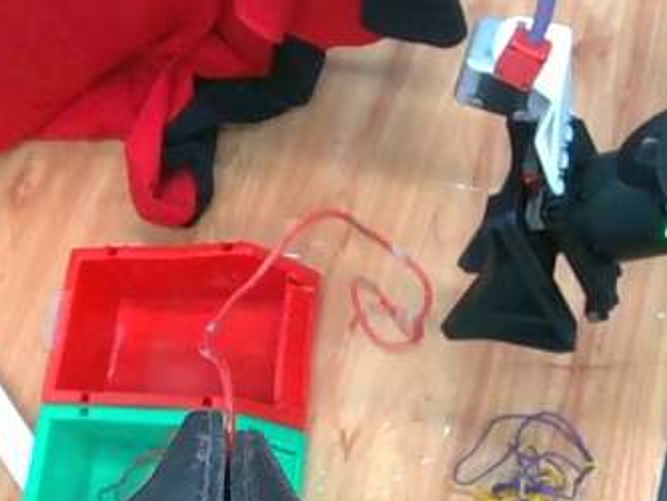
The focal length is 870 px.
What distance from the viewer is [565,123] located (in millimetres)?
435

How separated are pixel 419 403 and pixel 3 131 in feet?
1.359

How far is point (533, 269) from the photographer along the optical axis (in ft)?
1.435

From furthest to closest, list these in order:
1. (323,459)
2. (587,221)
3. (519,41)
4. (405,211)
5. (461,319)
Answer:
1. (405,211)
2. (323,459)
3. (461,319)
4. (587,221)
5. (519,41)

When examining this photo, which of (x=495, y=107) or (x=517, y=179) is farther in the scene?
(x=517, y=179)

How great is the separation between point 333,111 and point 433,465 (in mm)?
306

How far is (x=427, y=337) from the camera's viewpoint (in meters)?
0.637

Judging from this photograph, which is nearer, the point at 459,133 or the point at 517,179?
the point at 517,179

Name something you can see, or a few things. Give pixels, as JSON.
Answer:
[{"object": "red cable", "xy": [327, 213]}]

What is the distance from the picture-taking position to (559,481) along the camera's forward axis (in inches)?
22.77

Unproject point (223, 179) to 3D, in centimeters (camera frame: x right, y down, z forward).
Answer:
(-9.4, -5.8, 72.6)

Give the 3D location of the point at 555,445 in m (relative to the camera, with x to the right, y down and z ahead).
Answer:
(0.147, 0.131, 0.589)

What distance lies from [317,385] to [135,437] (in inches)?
5.45

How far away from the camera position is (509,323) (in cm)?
49.2

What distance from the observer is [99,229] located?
0.727 metres

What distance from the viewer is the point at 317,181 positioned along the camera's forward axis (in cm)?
71.0

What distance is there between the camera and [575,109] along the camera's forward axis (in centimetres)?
69.8

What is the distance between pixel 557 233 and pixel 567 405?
209mm
